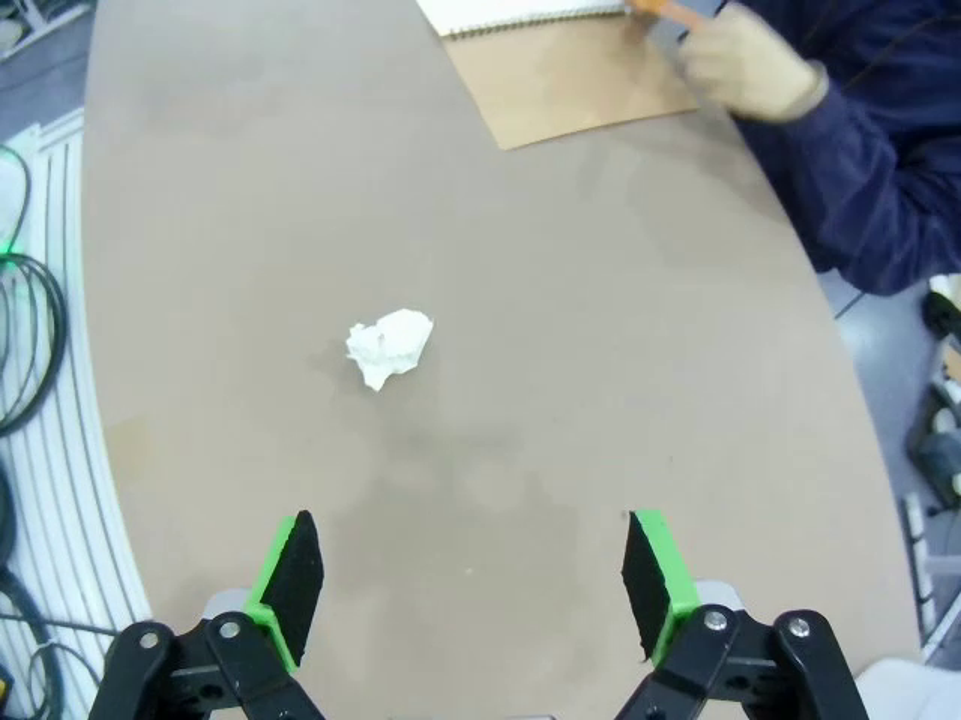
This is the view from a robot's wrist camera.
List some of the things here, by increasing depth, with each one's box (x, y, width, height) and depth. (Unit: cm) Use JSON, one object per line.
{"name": "crumpled white tissue", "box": [345, 309, 89, 83], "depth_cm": 36.5}
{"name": "spiral notebook", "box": [441, 14, 256, 136], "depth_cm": 42.9}

